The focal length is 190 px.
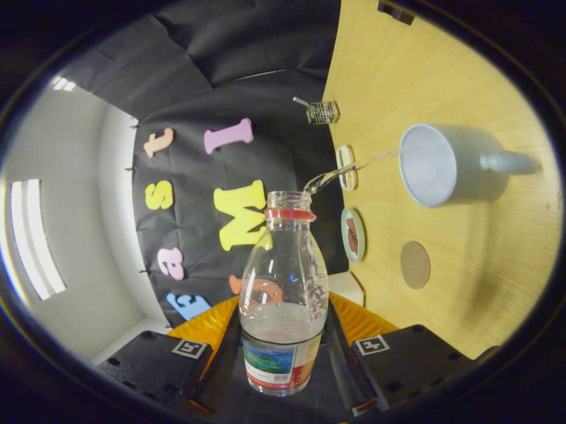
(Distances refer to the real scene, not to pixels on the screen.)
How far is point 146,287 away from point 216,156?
1.251 m

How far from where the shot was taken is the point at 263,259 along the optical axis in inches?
4.13

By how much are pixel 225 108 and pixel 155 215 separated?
847 mm

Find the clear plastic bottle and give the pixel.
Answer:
[284,294]

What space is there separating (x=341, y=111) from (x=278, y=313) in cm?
67.7

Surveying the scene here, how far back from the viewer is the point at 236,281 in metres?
0.949

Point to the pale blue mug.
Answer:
[444,165]

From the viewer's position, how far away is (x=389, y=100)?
0.235 meters

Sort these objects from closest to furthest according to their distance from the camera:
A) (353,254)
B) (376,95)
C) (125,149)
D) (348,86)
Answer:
(376,95)
(348,86)
(353,254)
(125,149)

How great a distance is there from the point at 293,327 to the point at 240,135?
3.224 ft

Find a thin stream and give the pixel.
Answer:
(352, 168)

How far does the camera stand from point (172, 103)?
35.77 inches

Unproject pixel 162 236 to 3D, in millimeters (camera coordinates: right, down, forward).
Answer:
(-745, 167, 1022)

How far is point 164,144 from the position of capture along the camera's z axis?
98.2cm

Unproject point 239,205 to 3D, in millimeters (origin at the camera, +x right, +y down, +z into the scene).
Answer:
(-212, -35, 919)

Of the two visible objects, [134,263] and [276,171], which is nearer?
[276,171]

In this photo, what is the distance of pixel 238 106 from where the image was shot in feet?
2.902

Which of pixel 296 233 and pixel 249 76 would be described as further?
pixel 249 76

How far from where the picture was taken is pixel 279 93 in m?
0.843

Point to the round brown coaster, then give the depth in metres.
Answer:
(415, 265), 0.248 metres

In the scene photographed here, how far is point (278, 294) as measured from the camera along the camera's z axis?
0.096 m
